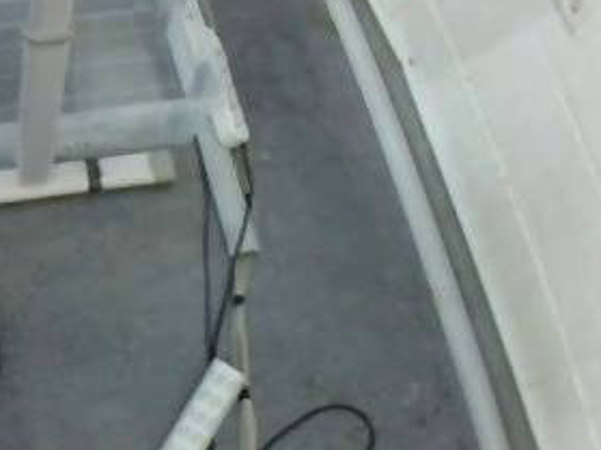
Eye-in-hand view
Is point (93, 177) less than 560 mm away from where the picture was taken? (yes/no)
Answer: No
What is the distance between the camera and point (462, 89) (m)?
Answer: 1.457 m
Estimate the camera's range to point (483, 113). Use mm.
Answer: 1410 mm
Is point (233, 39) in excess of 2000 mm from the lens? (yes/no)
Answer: No
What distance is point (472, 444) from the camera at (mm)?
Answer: 1379 mm
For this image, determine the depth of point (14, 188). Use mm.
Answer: 1269 mm
